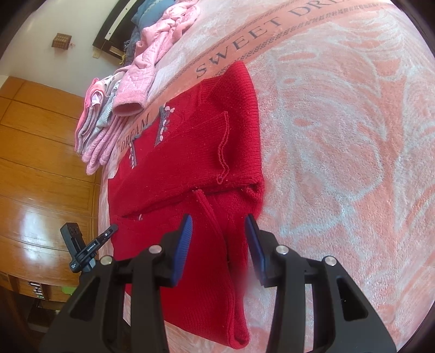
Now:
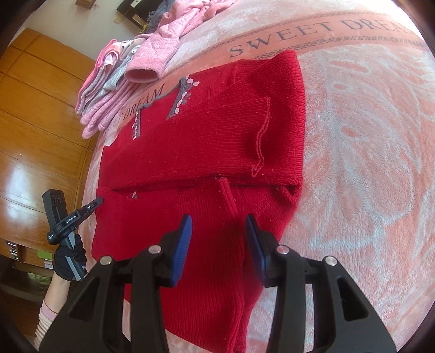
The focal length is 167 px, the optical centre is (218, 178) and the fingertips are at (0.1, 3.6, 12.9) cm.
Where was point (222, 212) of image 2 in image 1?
[203, 217]
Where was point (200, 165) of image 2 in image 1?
[182, 182]
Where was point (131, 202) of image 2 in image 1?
[138, 224]
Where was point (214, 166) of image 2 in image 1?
[192, 181]
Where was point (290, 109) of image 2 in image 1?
[243, 117]
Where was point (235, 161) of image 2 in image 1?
[206, 173]
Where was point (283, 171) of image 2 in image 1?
[242, 174]
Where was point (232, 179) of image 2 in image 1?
[207, 189]
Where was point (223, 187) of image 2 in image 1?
[199, 197]
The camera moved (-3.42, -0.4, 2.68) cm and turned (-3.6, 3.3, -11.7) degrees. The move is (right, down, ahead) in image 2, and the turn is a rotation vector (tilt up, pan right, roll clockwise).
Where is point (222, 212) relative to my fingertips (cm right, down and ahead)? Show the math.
Match in image 1: (203, 217)
Lens distortion: small
With the camera's turn undone = (203, 217) rotated by (3.6, -3.3, 11.7) degrees = (187, 202)
Shift in x = 187 - 222 = -35 px
Pixels from centre = 187 - 218 = -31 px
Depth = (focal length * move right - pixels from centre * move ahead) / shift = (167 * (-3.42) - (-31) * 2.68) / (-35) = (-571.14 - (-83.08)) / (-35) = -488.06 / (-35) = 13.9 cm
Right of the camera = (x - centre x) * depth / focal length = (222 - 218) * 13.9 / 167 = 0.3 cm
Down from the camera = (y - centre y) * depth / focal length = (212 - 178) * 13.9 / 167 = 2.8 cm
From the fingertips = (right, down, depth) - fingertips = (0.3, 2.8, 13.9) - (0.1, 3.6, 12.9) = (0.2, -0.8, 1.0) cm
Is that point where the fingertips would close? maybe
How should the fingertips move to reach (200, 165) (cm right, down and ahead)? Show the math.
Match in image 1: (182, 182)
Lens distortion: small
With the camera's turn undone = (182, 182) rotated by (3.6, -3.3, 11.7) degrees = (173, 163)
Shift in x = 173 - 200 = -27 px
Pixels from centre = 173 - 218 = -45 px
Depth = (focal length * move right - pixels from centre * move ahead) / shift = (167 * (-3.42) - (-45) * 2.68) / (-27) = (-571.14 - (-120.6)) / (-27) = -450.54 / (-27) = 16.7 cm
Right of the camera = (x - centre x) * depth / focal length = (200 - 218) * 16.7 / 167 = -1.8 cm
Down from the camera = (y - centre y) * depth / focal length = (165 - 178) * 16.7 / 167 = -1.3 cm
From the fingertips = (right, down, depth) - fingertips = (-1.8, -1.3, 16.7) - (0.1, 3.6, 12.9) = (-1.9, -4.9, 3.8) cm
Is that point where the fingertips would close? no
